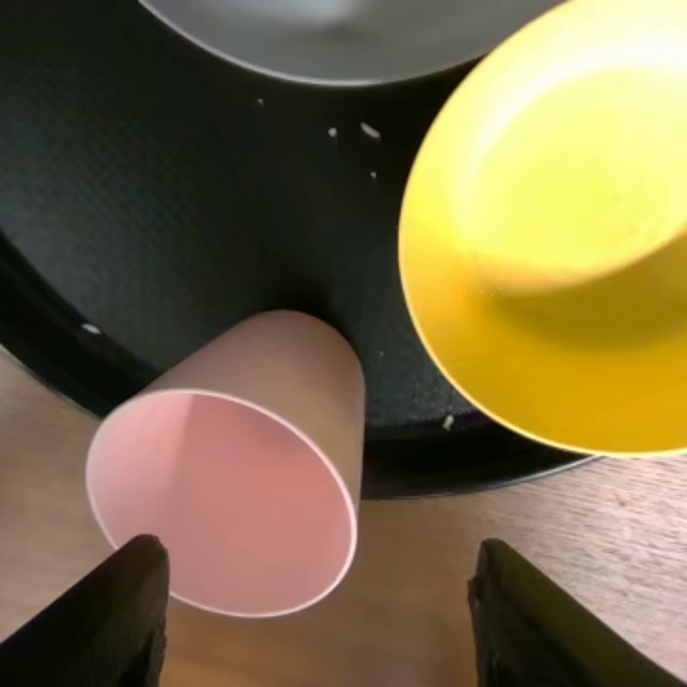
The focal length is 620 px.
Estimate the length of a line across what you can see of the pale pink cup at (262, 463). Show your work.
Physical span ≈ 7.3 cm
Endpoints: (89, 455), (360, 468)
Apparent span = √((360 − 89)² + (468 − 455)²) = 271 px
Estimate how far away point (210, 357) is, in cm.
17.8
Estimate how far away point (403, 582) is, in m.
0.28
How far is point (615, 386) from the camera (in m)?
0.19
